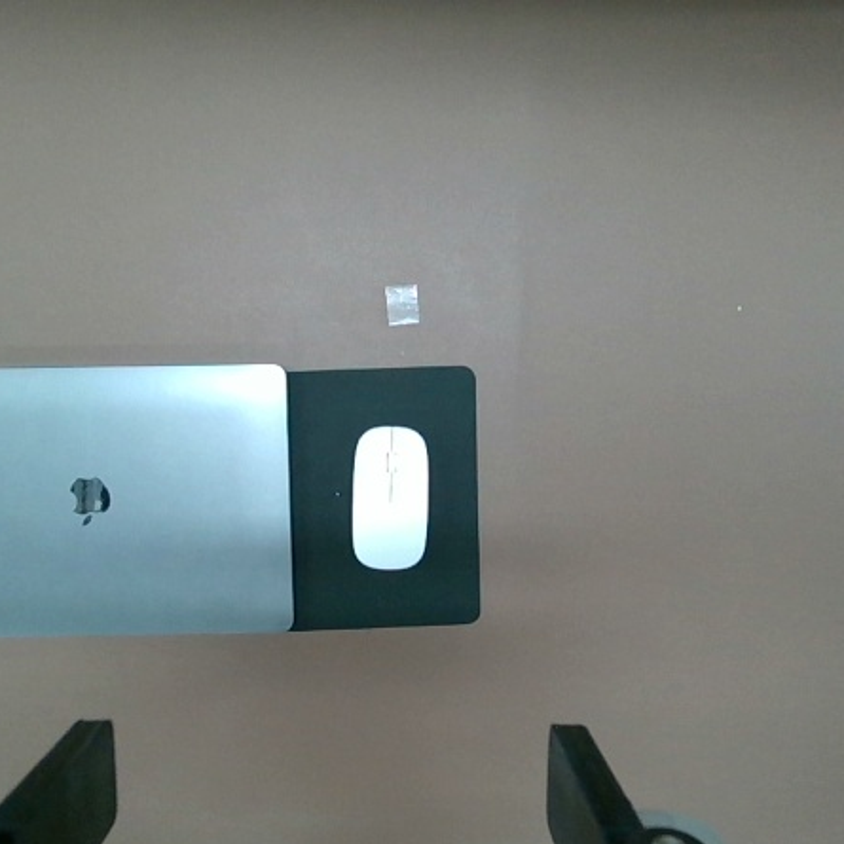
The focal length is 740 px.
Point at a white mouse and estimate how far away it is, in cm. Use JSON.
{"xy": [393, 454], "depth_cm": 57.8}
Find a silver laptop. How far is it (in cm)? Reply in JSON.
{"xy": [80, 501], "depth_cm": 56.5}
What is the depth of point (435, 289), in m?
0.57
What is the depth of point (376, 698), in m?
0.60
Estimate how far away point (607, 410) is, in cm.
58.2
